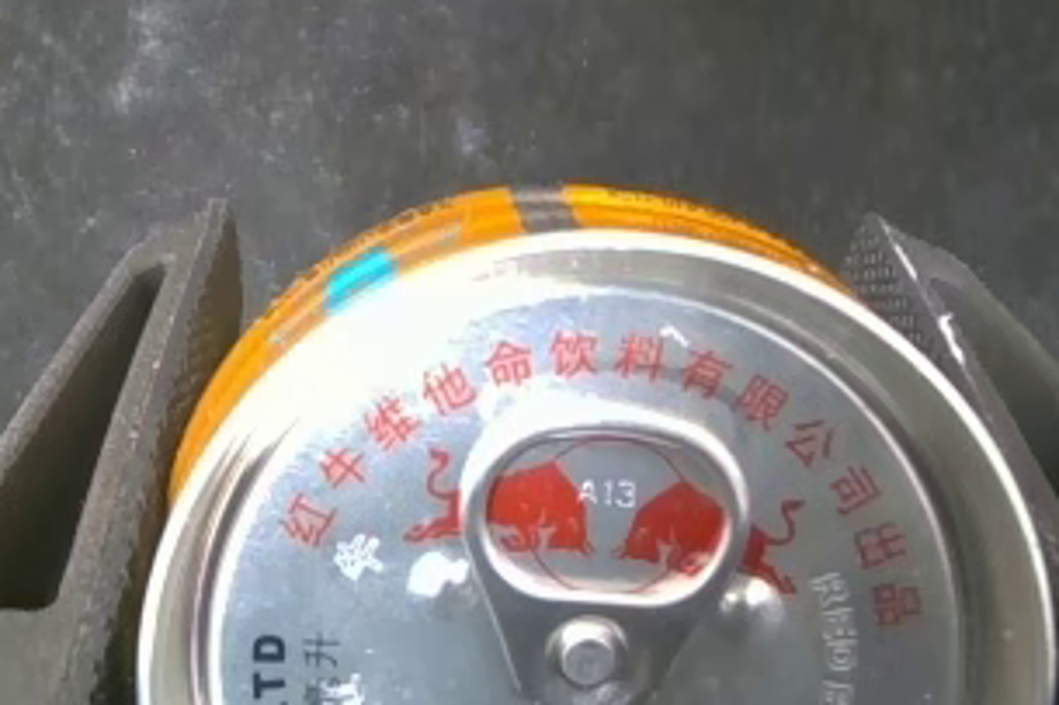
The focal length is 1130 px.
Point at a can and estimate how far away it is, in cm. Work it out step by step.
Location: (595, 647)
Opposite edges: (161, 548), (1036, 548)
Apparent size = 1036 - 161 = 875 px
Actual size ≈ 6.0 cm
Distance = focal length × actual size / apparent size = 1130 × 6.0 / 875 = 7.7 cm
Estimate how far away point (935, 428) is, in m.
0.077
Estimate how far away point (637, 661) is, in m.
0.077
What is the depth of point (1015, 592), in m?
0.077
